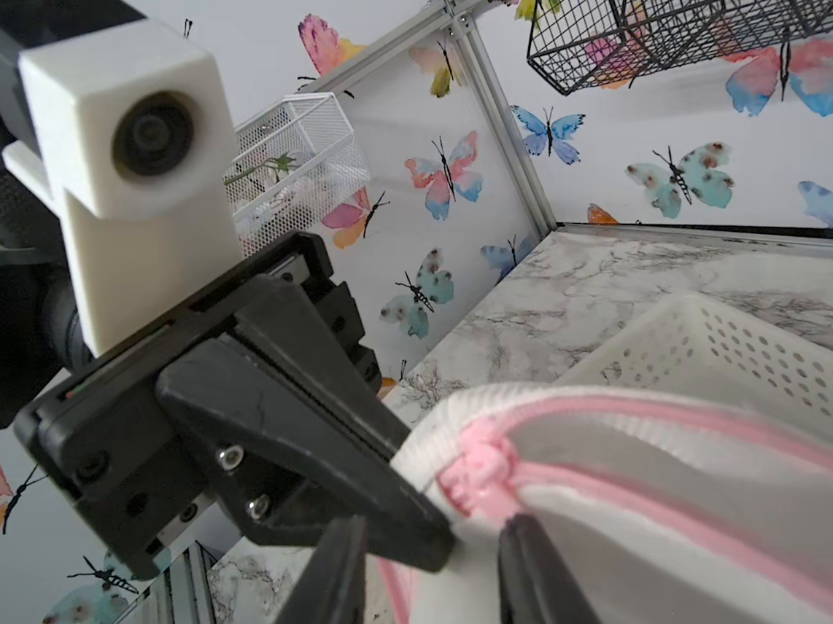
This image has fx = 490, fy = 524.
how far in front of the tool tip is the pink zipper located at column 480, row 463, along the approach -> 1.0cm.
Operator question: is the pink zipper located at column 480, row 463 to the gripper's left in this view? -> No.
